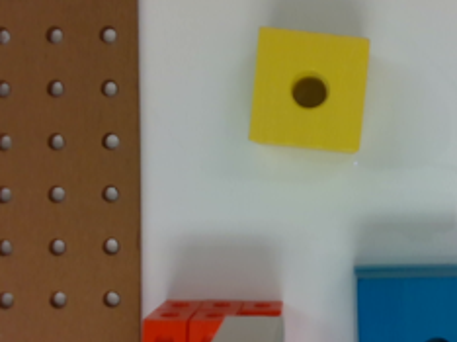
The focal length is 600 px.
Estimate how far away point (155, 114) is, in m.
0.273
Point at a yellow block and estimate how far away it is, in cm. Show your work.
Position in the image: (311, 75)
Endpoints: (303, 145), (315, 34)
Span in the image = sqrt((315 - 303)^2 + (145 - 34)^2) = 112 px
True span: about 4.6 cm
Depth = focal length * true span / span in the image = 600 * 4.6 / 112 = 24.6 cm
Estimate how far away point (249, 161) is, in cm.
27.3
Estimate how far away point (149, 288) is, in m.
0.273
